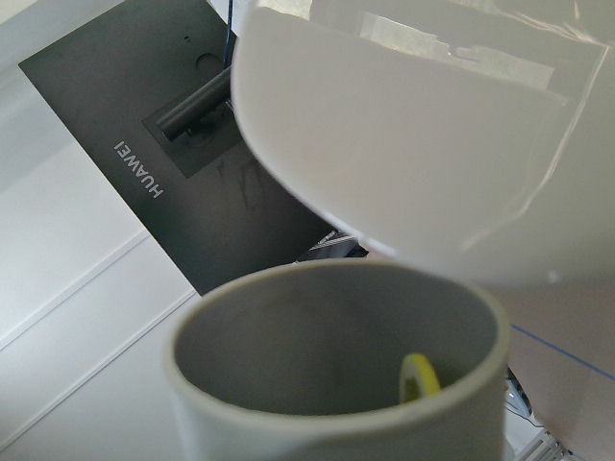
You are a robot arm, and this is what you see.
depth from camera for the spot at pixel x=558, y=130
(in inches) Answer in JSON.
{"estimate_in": 6.1}
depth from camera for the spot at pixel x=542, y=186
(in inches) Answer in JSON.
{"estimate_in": 6.0}
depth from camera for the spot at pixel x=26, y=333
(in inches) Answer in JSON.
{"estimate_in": 91.3}
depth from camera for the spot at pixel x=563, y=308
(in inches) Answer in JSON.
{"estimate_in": 21.2}
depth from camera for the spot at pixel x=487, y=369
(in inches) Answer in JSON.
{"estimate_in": 3.8}
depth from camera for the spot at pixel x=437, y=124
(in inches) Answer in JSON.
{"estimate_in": 6.3}
